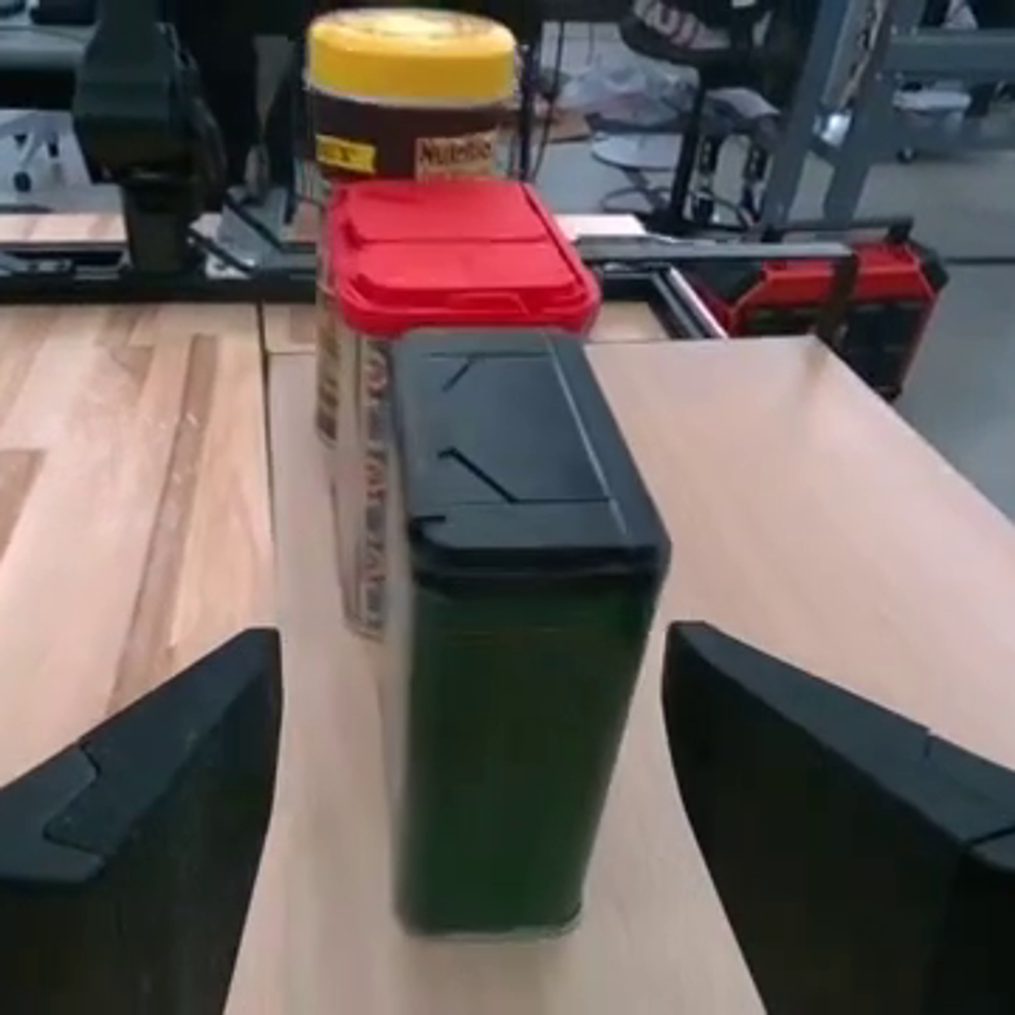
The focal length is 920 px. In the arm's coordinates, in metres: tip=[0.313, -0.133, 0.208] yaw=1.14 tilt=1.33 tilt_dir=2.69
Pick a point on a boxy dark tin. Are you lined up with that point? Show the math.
Boxy dark tin: at (500, 663)
Where the gripper would land, going straight down: (482, 664)
Gap right in the picture ≈ 0.002 m
Gap up in the picture ≈ 0.002 m
Picture right, in the arm's axes = (cos(yaw), sin(yaw)) = (cos(1.14), sin(1.14)) = (0.418, 0.909)
Picture up, in the arm's axes = (-sin(yaw), cos(yaw)) = (-0.909, 0.418)
Move = gap right × picture right + gap up × picture up = 0.002 × (0.418, 0.909) + 0.002 × (-0.909, 0.418) = (-0.001, 0.003) m
Target = tip + move = (0.313, -0.133) + (-0.001, 0.003) = (0.312, -0.130) m
Distance to move = √((-0.001)² + 0.003²) = 0.003 m
Lined up (within 0.02 m)? 0.003 < 0.02, so yes
